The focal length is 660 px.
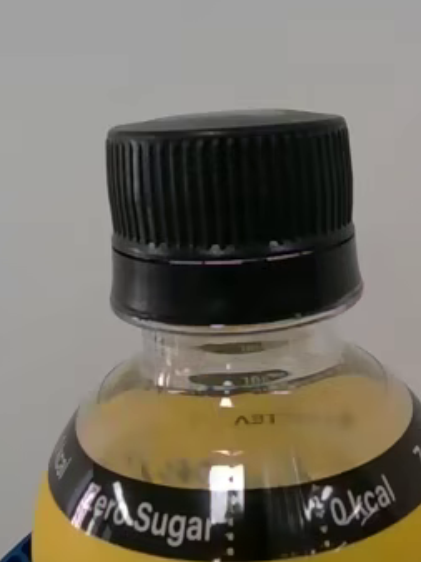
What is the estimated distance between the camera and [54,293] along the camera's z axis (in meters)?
0.22

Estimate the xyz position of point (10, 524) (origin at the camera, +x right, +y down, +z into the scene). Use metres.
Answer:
(-0.078, 0.096, 0.258)

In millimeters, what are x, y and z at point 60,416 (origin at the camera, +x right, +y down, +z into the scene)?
(-53, 48, 234)

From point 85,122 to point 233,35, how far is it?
0.169 ft

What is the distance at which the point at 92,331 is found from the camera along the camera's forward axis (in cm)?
22.0

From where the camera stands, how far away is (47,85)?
0.656ft

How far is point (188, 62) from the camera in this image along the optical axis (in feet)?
0.62

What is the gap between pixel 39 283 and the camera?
0.22m

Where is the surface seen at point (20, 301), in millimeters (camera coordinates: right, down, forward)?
(-63, 7, 222)

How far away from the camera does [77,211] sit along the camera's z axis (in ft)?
0.69

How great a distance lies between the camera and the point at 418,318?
19.3cm

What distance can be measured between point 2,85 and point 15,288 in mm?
64

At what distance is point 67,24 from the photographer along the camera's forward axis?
0.19 metres

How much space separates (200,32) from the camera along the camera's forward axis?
18.7 cm
